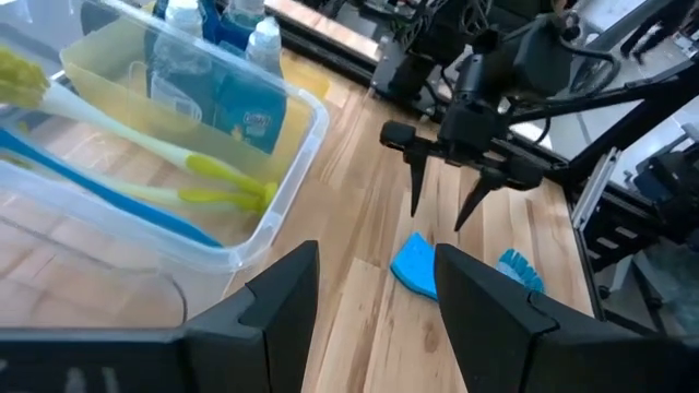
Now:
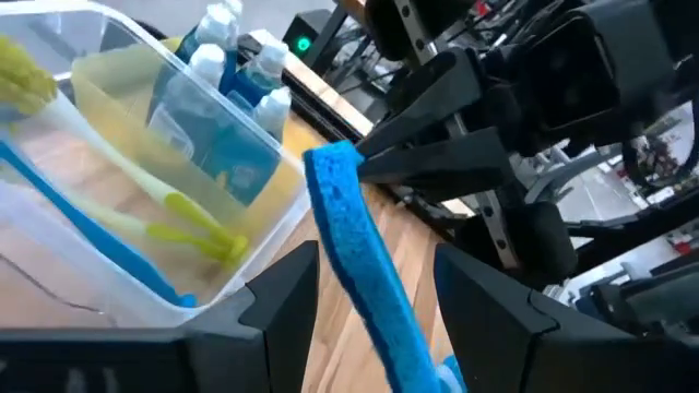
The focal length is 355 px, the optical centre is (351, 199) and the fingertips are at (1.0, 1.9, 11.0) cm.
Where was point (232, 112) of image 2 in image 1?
[222, 59]
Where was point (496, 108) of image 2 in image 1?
out of view
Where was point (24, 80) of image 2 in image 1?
[10, 74]
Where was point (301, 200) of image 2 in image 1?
[316, 127]
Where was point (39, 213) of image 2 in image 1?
[86, 201]
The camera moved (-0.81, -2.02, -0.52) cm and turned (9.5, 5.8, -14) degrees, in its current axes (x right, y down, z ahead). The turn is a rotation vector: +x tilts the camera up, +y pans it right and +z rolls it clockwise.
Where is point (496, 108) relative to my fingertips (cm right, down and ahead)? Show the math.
Match in image 1: out of view, so can't triangulate
Depth by eye ≈ 18.2 cm
Right of the camera = (x − centre x) × depth ÷ focal length = (496 − 351) × 18.2 ÷ 355 = 7.4 cm
Down from the camera = (y − centre y) × depth ÷ focal length = (108 − 199) × 18.2 ÷ 355 = -4.7 cm
Offset = (right, down, depth) − fingertips = (7.4, -4.7, 18.2) − (1.0, 1.9, 11.0) = (6.4, -6.6, 7.2) cm
Between the fingers? no
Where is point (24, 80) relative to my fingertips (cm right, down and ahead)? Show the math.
Match in image 1: (10, 74)
Lens distortion: small
Without the rotation = (10, 74) rotated by (-9.5, -5.8, 14) degrees = (-3, 43)
Parallax in y = 43 − 80 = -37 px
Pixels from centre = 43 − 199 = -156 px
Depth = (focal length × move down − pixels from centre × move ahead) ÷ parallax = (355 × (-2.02) − (-156) × (-0.52)) ÷ (-37) = (-717.1 − 81.12) ÷ (-37) = -798.22 ÷ (-37) = 21.6 cm
Right of the camera ≈ -20.2 cm
Down from the camera ≈ -7.4 cm
Offset = (right, down, depth) − fingertips = (-20.2, -7.4, 21.6) − (1.0, 1.9, 11.0) = (-21.2, -9.3, 10.6) cm
Between the fingers? no
